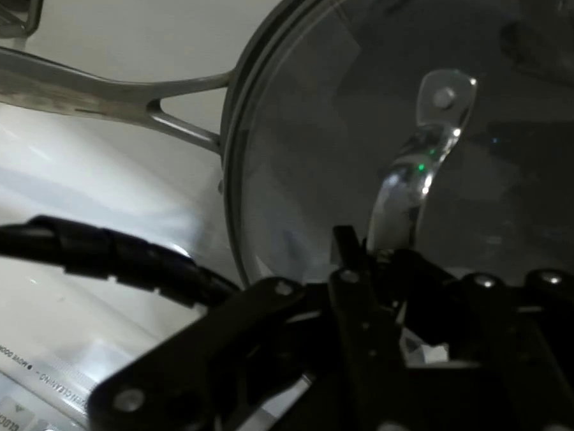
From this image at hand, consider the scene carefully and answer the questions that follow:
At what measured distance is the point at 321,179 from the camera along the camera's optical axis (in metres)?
0.217

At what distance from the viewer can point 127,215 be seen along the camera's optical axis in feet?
1.203

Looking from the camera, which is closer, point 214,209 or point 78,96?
point 78,96

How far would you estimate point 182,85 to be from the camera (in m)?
0.222

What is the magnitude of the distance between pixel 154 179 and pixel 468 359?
1.044 feet

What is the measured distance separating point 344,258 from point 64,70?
0.167m

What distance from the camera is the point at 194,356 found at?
0.315 ft

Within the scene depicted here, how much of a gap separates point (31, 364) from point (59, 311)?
30 mm

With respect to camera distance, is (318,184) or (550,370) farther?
(318,184)

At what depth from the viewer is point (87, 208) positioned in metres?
0.358

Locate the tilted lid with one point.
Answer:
(486, 169)

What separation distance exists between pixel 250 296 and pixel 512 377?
0.200ft

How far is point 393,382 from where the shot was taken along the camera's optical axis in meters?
0.081

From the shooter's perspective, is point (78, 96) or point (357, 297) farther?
point (78, 96)

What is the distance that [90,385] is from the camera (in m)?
0.243

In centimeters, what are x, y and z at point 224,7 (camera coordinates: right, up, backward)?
(-4.0, 13.1, -29.3)

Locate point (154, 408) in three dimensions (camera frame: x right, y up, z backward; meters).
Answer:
(-0.023, -0.034, -0.082)

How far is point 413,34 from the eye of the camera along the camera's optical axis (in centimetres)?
19.3
